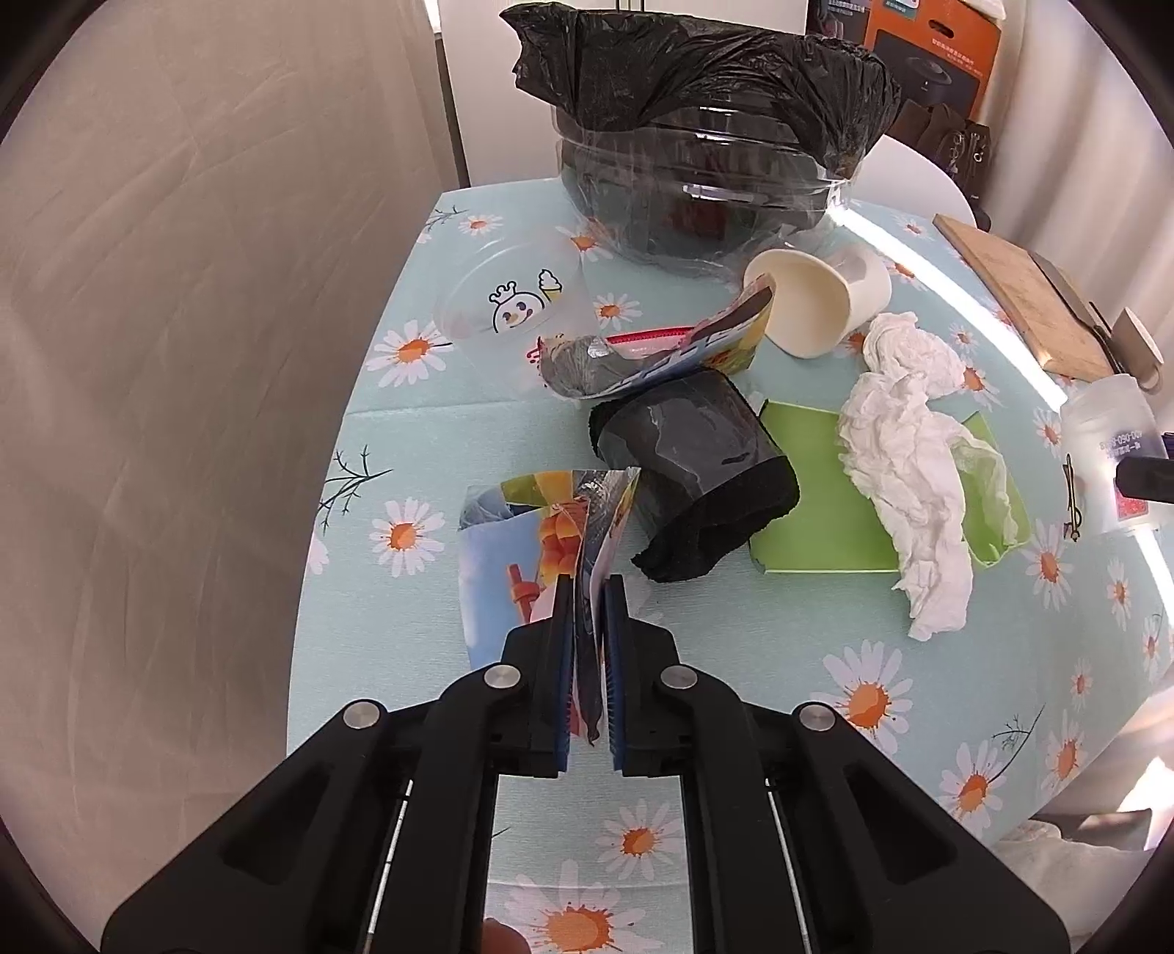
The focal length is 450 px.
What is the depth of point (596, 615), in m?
0.103
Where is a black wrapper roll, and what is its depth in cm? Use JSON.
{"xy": [715, 478], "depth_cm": 15.9}
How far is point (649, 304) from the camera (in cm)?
28.1
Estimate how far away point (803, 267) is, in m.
0.214
